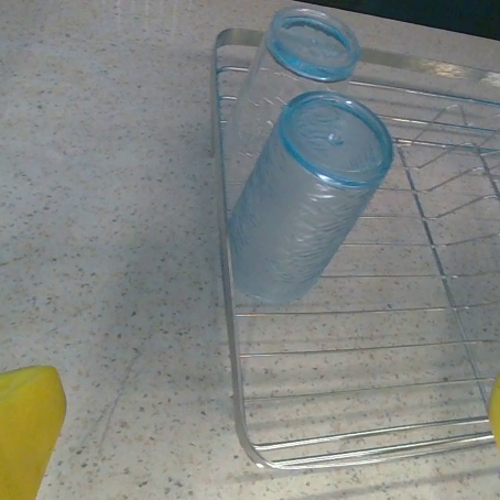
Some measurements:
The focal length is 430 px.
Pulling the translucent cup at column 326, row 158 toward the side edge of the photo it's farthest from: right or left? left
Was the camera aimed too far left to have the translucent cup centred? yes
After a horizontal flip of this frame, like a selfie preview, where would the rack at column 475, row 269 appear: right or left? left
